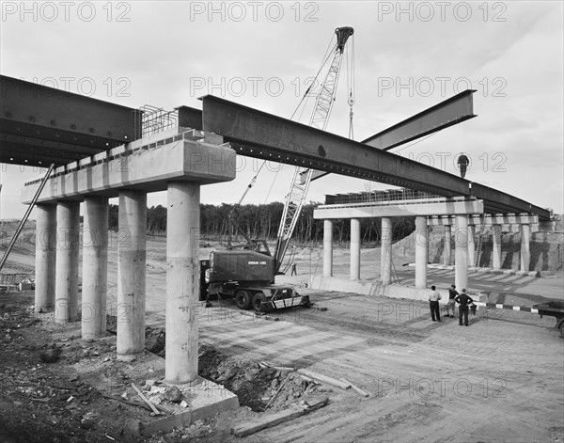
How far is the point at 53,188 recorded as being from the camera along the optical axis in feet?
49.0

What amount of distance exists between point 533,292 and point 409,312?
555 inches

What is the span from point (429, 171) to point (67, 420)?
17.0 metres

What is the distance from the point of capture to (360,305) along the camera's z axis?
2152 centimetres

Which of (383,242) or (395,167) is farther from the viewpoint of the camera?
(383,242)

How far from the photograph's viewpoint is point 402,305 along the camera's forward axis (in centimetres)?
2186

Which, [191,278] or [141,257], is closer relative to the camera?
[191,278]

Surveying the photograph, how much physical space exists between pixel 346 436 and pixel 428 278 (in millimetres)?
29959

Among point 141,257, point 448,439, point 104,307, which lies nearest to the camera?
point 448,439

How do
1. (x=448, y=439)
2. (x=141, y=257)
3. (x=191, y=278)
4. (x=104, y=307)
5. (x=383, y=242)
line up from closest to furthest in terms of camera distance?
(x=448, y=439), (x=191, y=278), (x=141, y=257), (x=104, y=307), (x=383, y=242)

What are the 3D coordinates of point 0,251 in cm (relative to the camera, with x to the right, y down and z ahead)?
(-3142, 336, 4494)

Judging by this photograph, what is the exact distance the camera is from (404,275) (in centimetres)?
3594

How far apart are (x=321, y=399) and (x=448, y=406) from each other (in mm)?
2674

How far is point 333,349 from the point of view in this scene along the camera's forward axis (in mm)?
12727

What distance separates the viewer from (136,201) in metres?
11.4

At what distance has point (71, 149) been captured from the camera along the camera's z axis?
38.5 feet

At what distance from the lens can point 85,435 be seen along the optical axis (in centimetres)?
733

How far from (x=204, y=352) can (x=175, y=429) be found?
14.8ft

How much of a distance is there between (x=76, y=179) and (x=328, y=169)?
8717mm

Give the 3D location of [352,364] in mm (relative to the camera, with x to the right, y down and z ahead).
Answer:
(1986, 3998, 11266)

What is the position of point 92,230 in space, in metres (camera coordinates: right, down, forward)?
(-6.30, 0.31, 13.40)

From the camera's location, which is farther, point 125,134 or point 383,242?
point 383,242

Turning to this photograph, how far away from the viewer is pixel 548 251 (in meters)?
43.0
